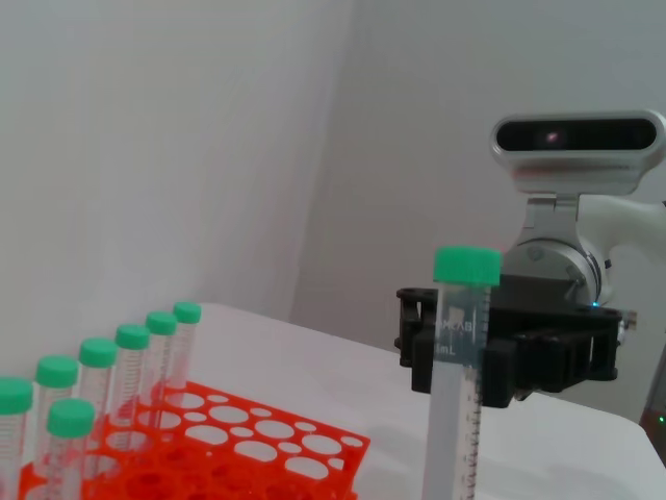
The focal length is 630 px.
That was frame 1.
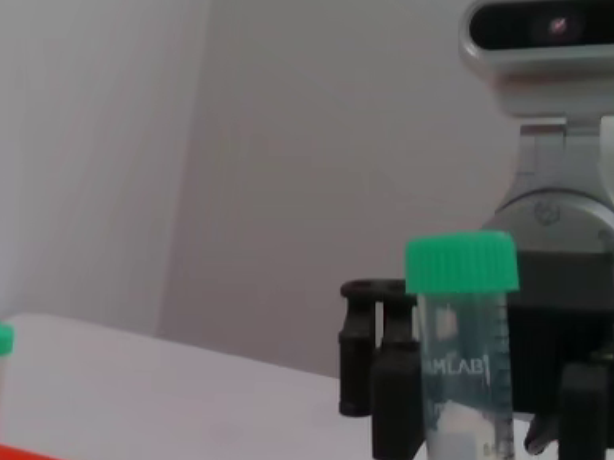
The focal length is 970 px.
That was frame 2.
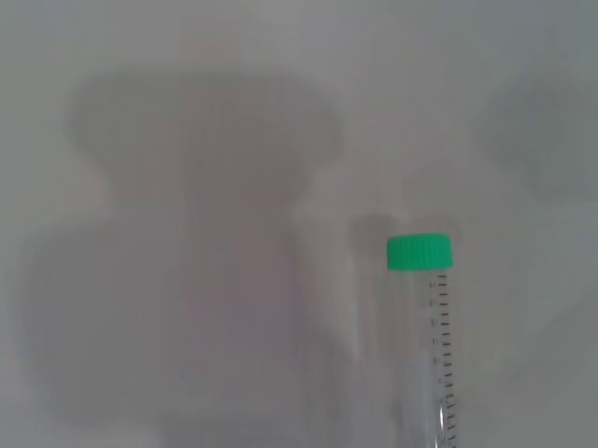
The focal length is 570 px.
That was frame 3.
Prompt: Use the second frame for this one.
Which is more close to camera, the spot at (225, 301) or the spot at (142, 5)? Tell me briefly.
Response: It looks like the spot at (142, 5) is nearer.

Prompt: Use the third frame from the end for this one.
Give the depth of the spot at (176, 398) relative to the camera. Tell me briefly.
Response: About 18.1 inches.

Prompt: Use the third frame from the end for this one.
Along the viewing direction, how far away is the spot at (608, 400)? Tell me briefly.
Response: Estimated at 39.6 inches.

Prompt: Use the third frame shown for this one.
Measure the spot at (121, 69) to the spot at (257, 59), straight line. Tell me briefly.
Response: Somewhere around 2.0 inches.

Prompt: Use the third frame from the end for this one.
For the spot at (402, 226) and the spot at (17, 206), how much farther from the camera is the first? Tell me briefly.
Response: Around 23.2 inches, I think.

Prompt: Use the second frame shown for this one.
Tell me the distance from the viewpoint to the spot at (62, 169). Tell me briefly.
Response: Estimated at 31.5 inches.

